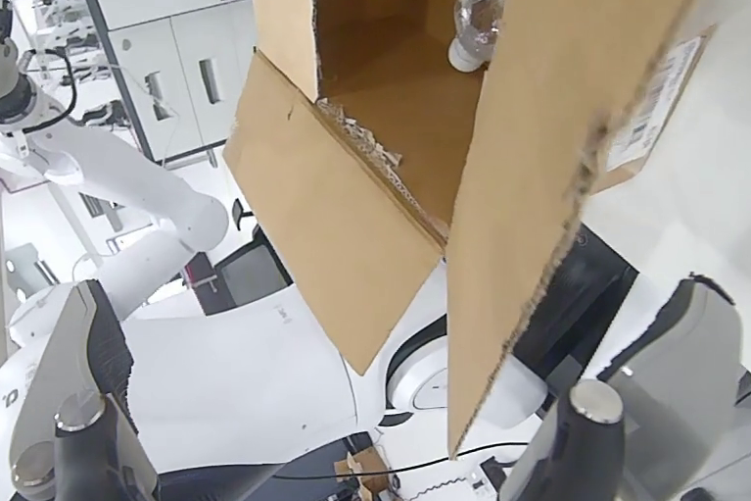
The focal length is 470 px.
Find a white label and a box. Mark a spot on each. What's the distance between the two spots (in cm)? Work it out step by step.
White label: pixel (658, 106), depth ≈ 27.2 cm
Box: pixel (375, 160), depth ≈ 32.1 cm
Offset in the image plane ≈ 16.9 cm
Depth offset = 32.1 - 27.2 = 4.9 cm
Total distance = sqrt(offset in the image plane^2 + depth offset^2) = sqrt(16.9^2 + 4.9^2) = 17.6 cm
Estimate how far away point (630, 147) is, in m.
0.29
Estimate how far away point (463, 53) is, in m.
0.38
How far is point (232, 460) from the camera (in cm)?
50.5
